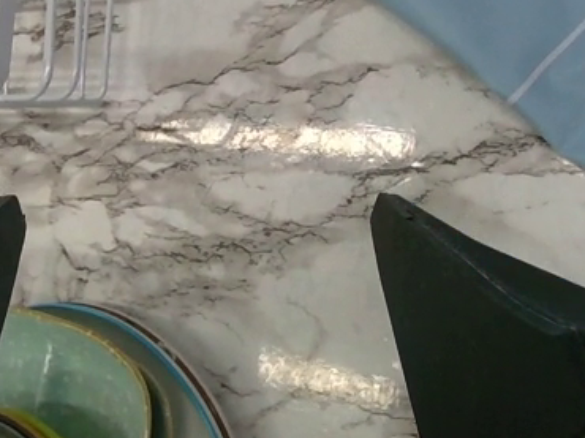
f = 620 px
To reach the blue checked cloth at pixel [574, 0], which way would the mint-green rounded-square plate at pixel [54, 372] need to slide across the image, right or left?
Right

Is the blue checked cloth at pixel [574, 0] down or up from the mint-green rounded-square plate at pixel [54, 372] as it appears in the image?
Up

